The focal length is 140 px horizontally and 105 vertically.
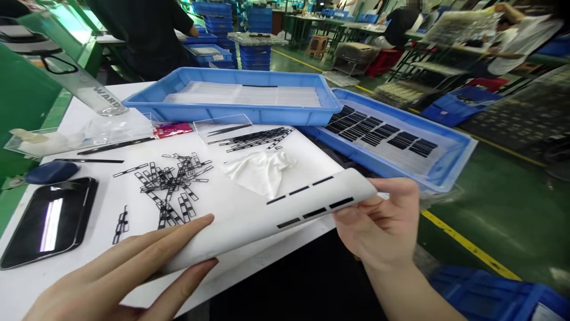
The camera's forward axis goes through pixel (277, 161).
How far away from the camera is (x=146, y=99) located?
0.415 meters

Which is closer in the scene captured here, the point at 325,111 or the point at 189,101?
the point at 325,111

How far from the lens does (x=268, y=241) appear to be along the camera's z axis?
0.721 ft

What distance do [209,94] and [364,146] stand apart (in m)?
0.599

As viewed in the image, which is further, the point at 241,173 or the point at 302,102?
the point at 302,102

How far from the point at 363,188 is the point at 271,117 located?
34.5 cm

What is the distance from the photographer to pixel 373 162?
390 mm

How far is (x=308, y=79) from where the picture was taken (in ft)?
1.852

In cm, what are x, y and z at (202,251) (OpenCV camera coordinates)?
(-6.1, 9.8, 11.6)

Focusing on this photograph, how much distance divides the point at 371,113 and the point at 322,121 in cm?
38.6

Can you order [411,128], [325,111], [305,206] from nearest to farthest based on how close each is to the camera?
[305,206] → [325,111] → [411,128]

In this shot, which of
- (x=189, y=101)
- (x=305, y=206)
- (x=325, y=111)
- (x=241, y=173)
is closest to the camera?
(x=305, y=206)

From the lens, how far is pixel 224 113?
15.00 inches

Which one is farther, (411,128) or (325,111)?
(411,128)

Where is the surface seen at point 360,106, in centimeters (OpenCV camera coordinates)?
(37.5, -32.5, 63.4)

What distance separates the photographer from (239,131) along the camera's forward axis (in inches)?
15.50

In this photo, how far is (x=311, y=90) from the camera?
573 millimetres

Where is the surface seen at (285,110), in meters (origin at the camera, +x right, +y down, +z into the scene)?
(0.023, -0.173, 0.360)

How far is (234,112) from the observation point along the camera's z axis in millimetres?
376

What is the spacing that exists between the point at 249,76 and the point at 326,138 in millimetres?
451

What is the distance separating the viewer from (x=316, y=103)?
0.494 meters

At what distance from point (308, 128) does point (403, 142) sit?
0.364 metres

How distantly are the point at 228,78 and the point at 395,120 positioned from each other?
0.710m
